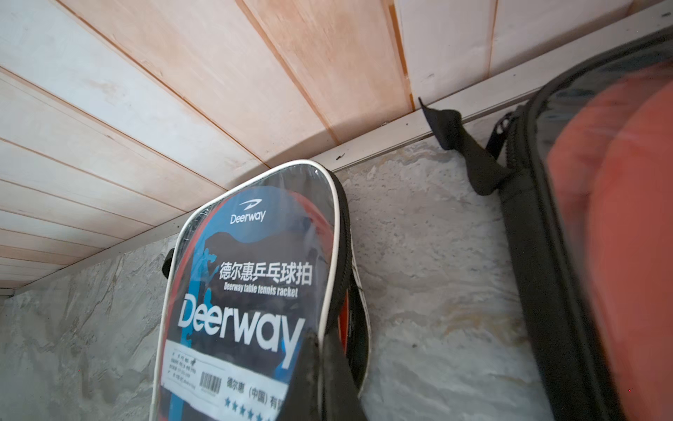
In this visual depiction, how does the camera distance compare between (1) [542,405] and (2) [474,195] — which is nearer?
(1) [542,405]

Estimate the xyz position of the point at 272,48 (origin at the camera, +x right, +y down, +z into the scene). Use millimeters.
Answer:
(-29, -83, 132)

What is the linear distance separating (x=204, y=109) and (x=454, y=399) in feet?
0.694

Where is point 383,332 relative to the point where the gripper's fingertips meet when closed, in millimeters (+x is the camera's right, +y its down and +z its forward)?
(27, 11, 32)

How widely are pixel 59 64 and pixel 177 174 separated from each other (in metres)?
0.106

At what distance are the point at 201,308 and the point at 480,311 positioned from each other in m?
0.160

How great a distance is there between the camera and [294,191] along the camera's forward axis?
0.139m

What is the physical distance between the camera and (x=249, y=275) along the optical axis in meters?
0.136

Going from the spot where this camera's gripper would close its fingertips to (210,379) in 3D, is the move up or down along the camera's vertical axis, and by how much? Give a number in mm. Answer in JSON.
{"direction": "down", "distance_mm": 37}

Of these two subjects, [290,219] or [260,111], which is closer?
[290,219]

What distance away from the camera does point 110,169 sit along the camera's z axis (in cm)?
22.3

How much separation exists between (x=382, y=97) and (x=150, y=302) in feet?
0.966

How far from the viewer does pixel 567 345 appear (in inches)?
3.09

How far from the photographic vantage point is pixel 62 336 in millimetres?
346

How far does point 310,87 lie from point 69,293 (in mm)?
506

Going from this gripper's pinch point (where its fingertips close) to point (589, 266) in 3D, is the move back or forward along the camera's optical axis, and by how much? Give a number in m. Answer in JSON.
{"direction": "back", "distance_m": 0.019}

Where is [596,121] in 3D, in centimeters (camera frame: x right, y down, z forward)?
(10.4, -3.1, 8.9)

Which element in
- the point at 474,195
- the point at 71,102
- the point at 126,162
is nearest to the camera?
the point at 474,195

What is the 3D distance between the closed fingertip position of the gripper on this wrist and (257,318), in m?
0.049

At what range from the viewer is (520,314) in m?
0.101

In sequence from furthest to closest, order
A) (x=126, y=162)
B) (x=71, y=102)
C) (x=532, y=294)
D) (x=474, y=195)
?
1. (x=126, y=162)
2. (x=71, y=102)
3. (x=474, y=195)
4. (x=532, y=294)

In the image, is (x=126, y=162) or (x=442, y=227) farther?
(x=126, y=162)

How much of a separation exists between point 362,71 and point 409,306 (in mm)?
130

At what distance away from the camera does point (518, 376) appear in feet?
0.317

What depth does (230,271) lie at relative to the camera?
0.485ft

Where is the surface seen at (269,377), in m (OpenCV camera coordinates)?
(-0.025, 0.073, 0.109)

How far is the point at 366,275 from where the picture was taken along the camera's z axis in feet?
0.458
